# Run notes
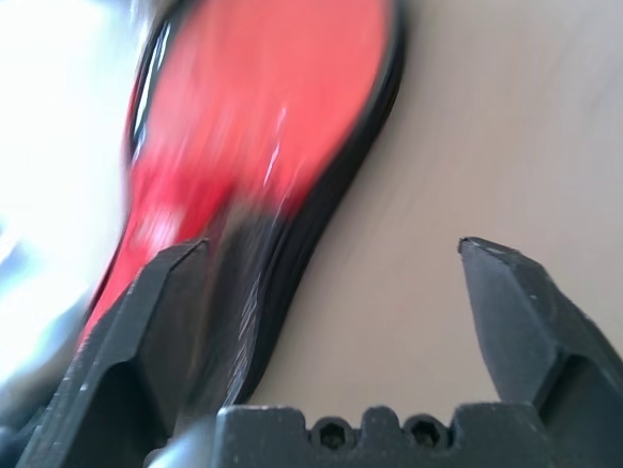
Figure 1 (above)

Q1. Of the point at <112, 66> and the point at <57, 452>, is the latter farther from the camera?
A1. no

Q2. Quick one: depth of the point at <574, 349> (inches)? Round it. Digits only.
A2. 3

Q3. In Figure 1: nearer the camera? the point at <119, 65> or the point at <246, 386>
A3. point at <246, 386>

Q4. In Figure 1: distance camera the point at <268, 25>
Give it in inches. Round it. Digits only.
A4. 10

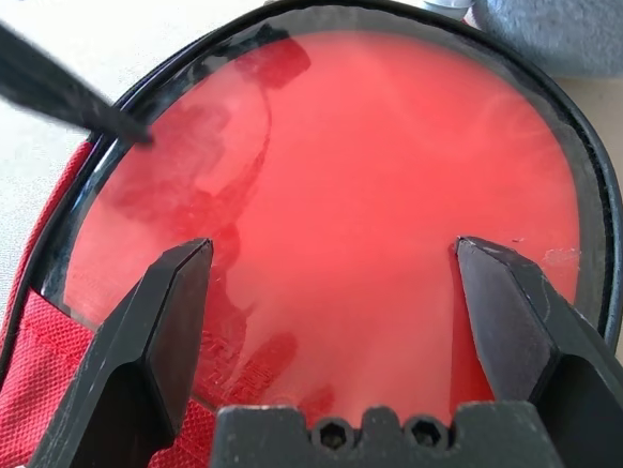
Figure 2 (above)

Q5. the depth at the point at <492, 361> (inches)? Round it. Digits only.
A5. 4

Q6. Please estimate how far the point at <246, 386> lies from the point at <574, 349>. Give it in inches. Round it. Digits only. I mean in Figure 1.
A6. 7

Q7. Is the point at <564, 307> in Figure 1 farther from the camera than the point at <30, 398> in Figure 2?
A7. no

